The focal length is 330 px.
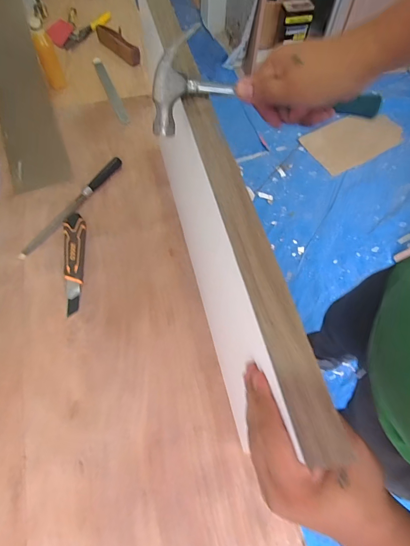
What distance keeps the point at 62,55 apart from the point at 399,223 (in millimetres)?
1471

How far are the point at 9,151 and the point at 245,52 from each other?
145.5 cm

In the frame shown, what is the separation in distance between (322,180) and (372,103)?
132.1cm

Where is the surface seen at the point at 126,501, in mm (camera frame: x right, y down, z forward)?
(-121, 351, 507)

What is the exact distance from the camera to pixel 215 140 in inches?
12.34

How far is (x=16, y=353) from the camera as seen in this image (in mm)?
612

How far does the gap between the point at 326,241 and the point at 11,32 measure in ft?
4.506

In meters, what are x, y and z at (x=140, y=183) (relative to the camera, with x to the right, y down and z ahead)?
(-0.159, -0.221, 0.815)

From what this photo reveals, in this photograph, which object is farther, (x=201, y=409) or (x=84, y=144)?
(x=84, y=144)

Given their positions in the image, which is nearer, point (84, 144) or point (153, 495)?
point (153, 495)

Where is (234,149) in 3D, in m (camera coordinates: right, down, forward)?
(0.149, -0.614, 1.645)

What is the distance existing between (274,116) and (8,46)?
41.46 inches

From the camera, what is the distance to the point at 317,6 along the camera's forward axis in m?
1.717

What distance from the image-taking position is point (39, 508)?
0.498m

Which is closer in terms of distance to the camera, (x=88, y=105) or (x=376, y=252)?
(x=88, y=105)

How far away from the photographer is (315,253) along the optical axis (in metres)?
1.441

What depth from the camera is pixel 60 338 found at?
2.057ft

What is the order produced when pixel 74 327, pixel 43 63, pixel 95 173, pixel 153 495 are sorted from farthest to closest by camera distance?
pixel 43 63 → pixel 95 173 → pixel 74 327 → pixel 153 495

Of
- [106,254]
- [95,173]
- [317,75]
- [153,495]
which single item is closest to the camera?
[317,75]

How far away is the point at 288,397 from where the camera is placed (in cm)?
20.7

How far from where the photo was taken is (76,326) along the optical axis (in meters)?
0.637

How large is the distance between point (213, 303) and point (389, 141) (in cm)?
168.9

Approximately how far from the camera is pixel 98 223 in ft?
2.403
